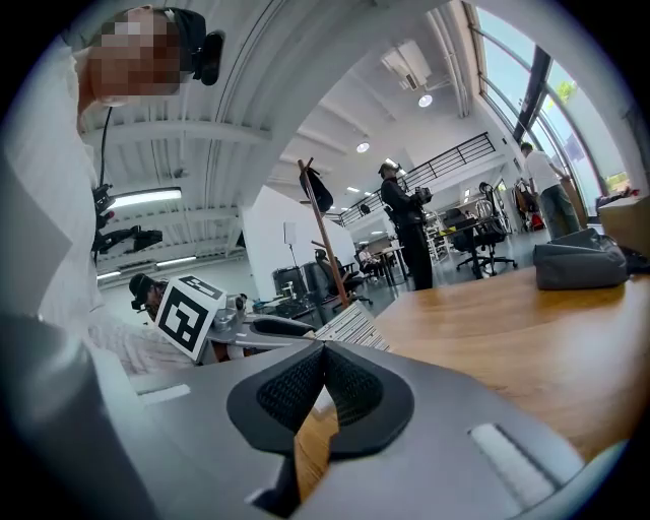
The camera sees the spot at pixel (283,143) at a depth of 62.3in.
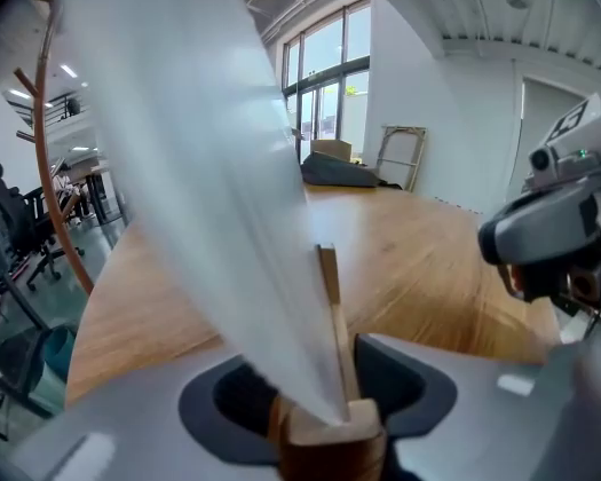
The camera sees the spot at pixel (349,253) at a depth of 8.8in.
